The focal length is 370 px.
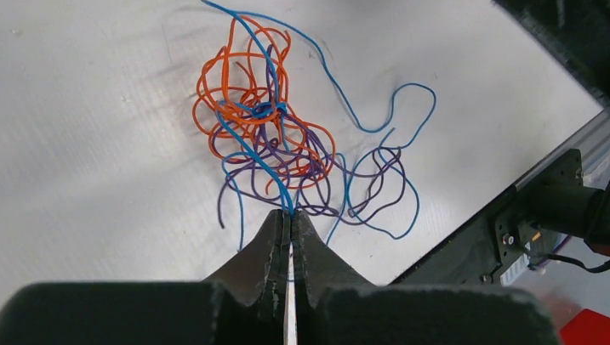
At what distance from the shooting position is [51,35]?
0.199 meters

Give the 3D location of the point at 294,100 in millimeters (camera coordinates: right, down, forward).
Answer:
(-8, -55, 282)

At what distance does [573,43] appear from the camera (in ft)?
0.501

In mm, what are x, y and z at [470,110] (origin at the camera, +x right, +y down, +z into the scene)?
(172, -64, 389)

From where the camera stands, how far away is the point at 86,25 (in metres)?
0.207

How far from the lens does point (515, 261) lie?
0.468 m

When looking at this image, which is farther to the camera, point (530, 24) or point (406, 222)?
point (406, 222)

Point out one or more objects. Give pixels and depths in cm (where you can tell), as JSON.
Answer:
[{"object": "knot", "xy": [266, 122], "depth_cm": 27.0}, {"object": "blue strand", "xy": [253, 155]}]

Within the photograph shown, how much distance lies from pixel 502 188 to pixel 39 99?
453mm

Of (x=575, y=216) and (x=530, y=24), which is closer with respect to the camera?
(x=530, y=24)

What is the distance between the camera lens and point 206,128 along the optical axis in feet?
0.823

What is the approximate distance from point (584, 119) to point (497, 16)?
239mm

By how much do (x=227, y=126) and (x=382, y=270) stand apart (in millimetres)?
210

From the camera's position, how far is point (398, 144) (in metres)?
0.345

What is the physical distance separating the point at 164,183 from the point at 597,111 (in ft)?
1.932

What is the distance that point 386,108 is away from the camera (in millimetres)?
331

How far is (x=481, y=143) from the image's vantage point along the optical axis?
407 millimetres

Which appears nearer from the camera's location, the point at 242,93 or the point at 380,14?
the point at 242,93
